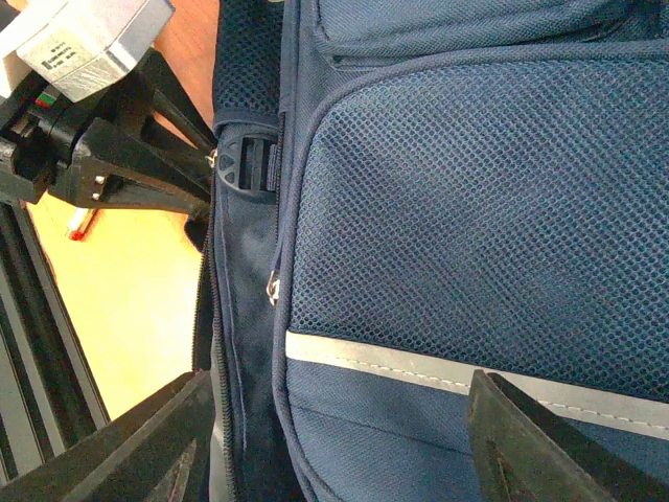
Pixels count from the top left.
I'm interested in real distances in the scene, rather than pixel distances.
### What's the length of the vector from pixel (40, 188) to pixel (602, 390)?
0.234m

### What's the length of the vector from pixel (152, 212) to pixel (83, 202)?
0.061m

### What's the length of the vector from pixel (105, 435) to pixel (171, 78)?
0.194m

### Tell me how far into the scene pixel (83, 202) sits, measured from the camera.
0.214m

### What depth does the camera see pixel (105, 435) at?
0.064m

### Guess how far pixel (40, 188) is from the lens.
0.187m

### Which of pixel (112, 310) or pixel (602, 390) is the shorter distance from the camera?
Pixel (602, 390)

